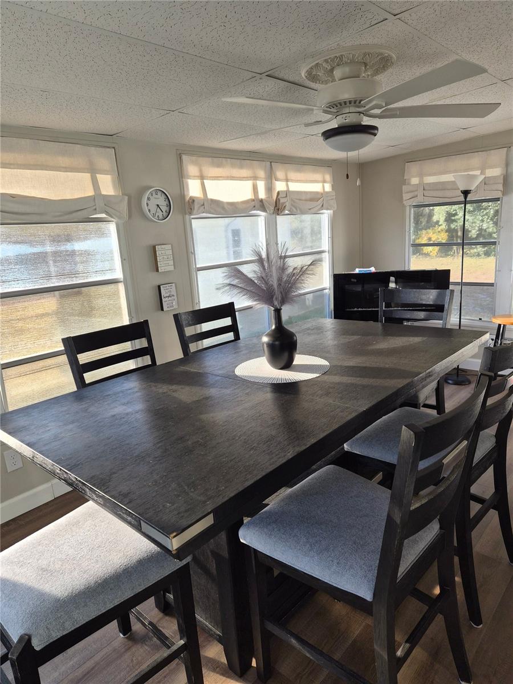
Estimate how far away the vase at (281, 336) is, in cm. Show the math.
Edge pixels: (273, 308), (286, 369)
Real size ~ 26.4 cm
Size in the image = sqrt((286 - 273)**2 + (369 - 308)**2) = 62 px
Focal length ~ 450 px
Distance from the camera = focal length * real size / size in the image = 450 * 26.4 / 62 = 191.6 cm
